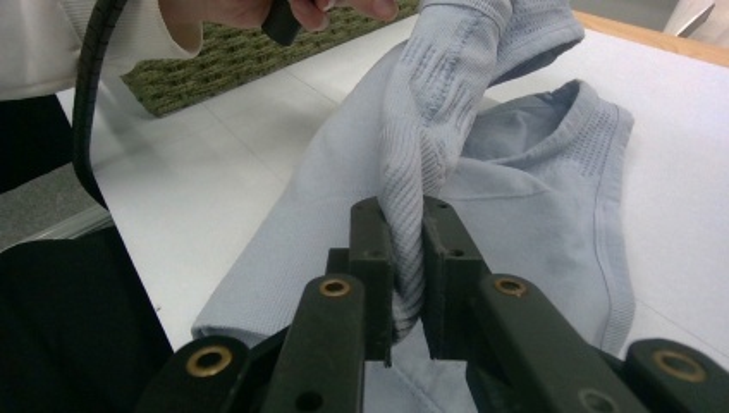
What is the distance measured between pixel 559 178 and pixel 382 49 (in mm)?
255

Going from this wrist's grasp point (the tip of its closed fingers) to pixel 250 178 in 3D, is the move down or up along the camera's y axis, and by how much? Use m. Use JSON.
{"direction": "up", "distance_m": 0.027}

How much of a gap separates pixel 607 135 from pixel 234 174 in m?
0.274

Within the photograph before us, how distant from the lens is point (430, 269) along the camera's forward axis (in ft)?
0.278

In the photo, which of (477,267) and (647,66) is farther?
(647,66)

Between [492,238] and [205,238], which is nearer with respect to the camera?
[492,238]

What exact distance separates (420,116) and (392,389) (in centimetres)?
12.3

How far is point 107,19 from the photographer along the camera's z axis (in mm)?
214

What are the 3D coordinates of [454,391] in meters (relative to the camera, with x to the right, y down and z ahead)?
(0.041, 0.084, 0.168)

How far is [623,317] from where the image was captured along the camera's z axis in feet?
0.600

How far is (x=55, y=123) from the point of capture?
104.6cm

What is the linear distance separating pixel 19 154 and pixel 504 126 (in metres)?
1.309

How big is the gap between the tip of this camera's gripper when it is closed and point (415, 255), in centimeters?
2.2

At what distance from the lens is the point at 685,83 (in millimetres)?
335

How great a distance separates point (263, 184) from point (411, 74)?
0.162 meters

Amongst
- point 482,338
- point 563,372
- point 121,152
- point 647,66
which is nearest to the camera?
point 563,372

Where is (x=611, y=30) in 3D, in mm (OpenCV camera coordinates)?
(312, -221, 467)

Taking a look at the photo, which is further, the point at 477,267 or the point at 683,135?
the point at 683,135

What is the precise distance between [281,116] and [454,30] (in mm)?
207

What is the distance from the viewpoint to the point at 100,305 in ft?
0.986

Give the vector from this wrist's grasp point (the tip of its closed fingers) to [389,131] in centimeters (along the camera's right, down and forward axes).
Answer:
(0.0, -3.1, 1.1)

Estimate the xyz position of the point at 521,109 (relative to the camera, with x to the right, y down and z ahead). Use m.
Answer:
(0.123, -0.075, 0.289)

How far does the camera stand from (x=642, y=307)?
194mm

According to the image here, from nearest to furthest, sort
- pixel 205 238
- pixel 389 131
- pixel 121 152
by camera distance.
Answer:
pixel 389 131 → pixel 205 238 → pixel 121 152

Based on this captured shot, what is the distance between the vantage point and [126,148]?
315 mm

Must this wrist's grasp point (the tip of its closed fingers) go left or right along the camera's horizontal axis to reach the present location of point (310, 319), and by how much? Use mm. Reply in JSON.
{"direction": "left", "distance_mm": 18}

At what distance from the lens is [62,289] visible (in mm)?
305
